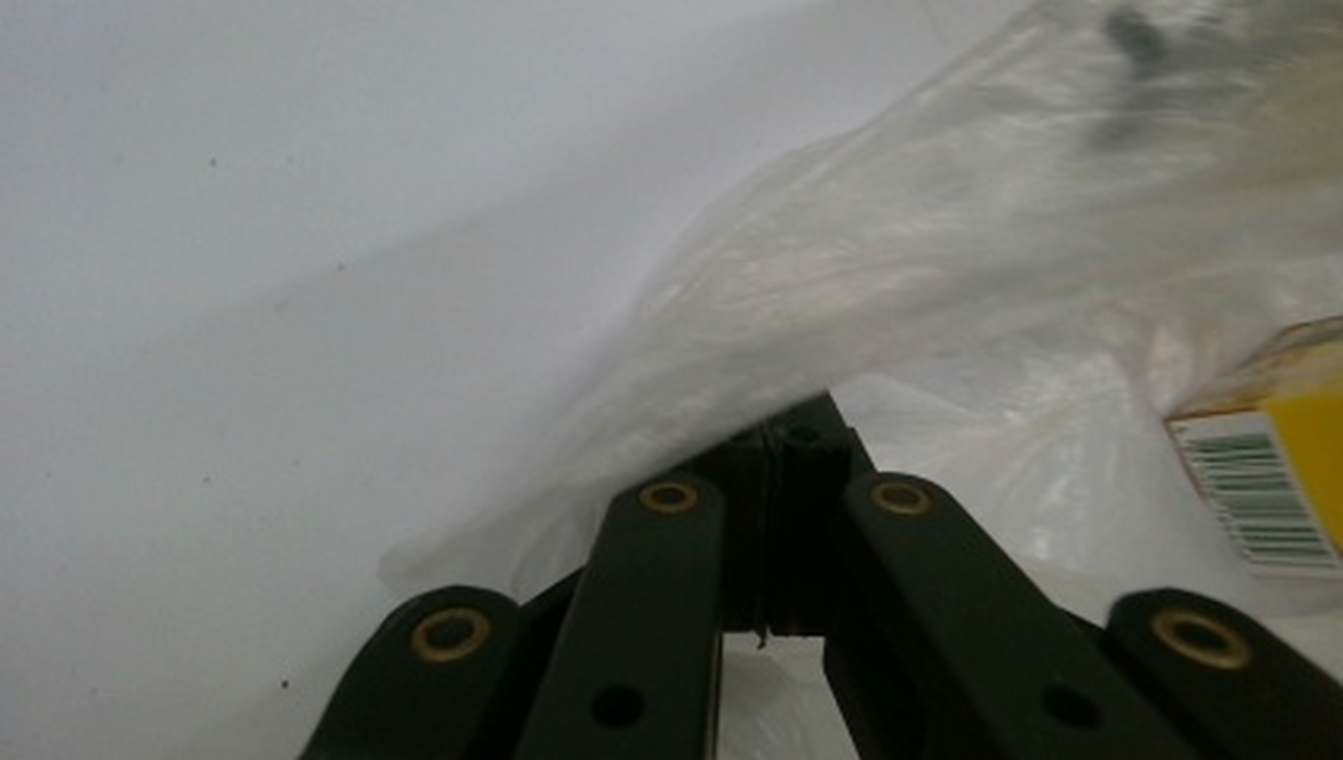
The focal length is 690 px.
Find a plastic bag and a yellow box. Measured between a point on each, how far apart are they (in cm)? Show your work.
Plastic bag: at (1027, 245), depth ≈ 14.9 cm
Yellow box: at (1255, 432), depth ≈ 14.7 cm
Gap across the image ≈ 6.3 cm
Depth gap = 14.9 − 14.7 = 0.2 cm
Straight-line distance = √(gap across the image² + depth gap²) = √(6.3² + 0.2²) = 6.3 cm
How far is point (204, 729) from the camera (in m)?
0.096
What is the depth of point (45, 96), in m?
0.106
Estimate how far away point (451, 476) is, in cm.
11.2
